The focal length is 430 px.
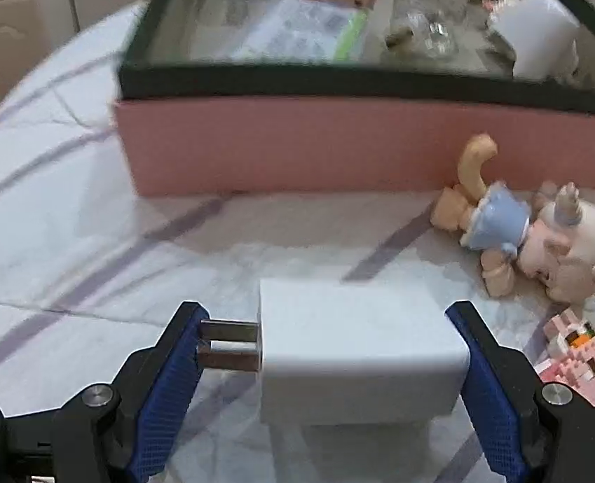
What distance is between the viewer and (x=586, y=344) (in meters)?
0.122

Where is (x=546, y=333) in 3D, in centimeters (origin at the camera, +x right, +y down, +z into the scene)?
(9.3, 3.7, 14.1)

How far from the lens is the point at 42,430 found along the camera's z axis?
69 millimetres

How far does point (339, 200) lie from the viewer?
170 mm

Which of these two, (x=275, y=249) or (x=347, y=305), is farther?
(x=275, y=249)

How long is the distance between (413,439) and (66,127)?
0.640 ft

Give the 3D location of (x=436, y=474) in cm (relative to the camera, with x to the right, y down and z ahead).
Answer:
(4.0, 7.1, 11.1)

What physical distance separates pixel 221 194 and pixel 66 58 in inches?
6.09

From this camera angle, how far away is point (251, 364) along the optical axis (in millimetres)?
113

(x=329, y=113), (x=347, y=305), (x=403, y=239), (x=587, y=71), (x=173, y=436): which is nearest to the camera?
(x=173, y=436)

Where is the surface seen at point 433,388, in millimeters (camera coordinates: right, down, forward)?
(32, 36, 98)

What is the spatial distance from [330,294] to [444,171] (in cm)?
8.5

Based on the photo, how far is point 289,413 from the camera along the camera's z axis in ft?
0.328

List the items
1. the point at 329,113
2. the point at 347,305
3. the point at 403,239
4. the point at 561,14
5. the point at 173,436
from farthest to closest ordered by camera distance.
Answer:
the point at 561,14, the point at 403,239, the point at 329,113, the point at 347,305, the point at 173,436

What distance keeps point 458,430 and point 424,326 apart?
0.149ft

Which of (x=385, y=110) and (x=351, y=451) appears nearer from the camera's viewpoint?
(x=351, y=451)

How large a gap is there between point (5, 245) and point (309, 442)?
13.2 cm

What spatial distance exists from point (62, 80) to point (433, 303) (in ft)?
0.717

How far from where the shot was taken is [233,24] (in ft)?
0.787

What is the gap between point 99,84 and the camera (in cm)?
20.3

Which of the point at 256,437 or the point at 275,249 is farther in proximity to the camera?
the point at 275,249

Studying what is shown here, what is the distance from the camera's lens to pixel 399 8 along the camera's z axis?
26.6cm

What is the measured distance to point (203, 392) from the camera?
4.81 inches
